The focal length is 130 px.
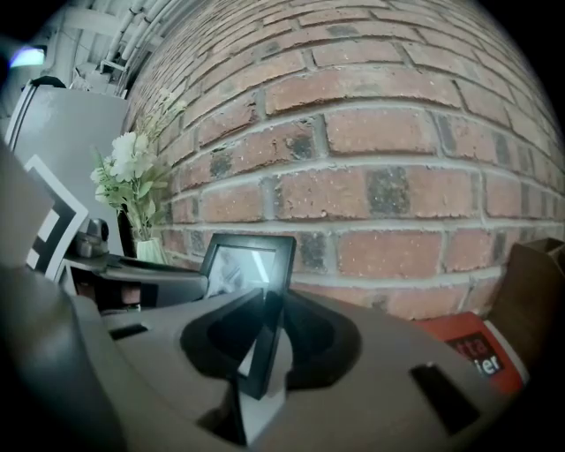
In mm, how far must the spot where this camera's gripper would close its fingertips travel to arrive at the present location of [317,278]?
56

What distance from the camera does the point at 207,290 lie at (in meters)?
0.14

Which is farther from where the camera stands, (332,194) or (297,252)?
(297,252)

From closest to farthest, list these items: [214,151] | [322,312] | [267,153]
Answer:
[322,312]
[267,153]
[214,151]

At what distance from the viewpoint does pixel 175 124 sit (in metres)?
0.20

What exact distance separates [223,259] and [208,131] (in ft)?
0.61

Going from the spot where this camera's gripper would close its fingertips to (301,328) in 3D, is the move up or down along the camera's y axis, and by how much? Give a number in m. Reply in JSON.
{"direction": "down", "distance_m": 0.025}

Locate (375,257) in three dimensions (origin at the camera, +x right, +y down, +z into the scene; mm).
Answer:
(92, 29, 106)

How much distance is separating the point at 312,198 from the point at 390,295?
12.8cm

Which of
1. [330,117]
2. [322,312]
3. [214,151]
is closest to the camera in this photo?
[322,312]

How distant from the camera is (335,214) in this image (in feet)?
0.38

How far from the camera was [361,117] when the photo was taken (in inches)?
3.53

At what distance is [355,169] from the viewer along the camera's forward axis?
0.10m

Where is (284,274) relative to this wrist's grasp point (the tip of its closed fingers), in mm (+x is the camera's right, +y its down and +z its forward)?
(15, -7, 13)

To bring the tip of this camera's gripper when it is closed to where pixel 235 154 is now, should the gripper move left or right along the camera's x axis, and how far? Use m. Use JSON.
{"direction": "left", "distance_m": 0.043}

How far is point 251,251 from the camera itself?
136 mm

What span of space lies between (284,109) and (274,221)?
0.12m

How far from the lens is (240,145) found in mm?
144

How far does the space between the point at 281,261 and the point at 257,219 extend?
5.5cm

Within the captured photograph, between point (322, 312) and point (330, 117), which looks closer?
point (322, 312)

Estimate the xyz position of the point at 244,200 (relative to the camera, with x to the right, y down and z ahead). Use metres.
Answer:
(-0.038, -0.030, 0.153)

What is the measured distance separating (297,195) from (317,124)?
74 millimetres

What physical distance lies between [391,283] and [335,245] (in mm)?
71

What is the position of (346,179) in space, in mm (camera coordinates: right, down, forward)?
(62, -41, 107)

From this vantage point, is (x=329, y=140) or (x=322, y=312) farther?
(x=329, y=140)

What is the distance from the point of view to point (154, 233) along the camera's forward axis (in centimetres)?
28.9

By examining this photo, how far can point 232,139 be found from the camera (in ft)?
0.48
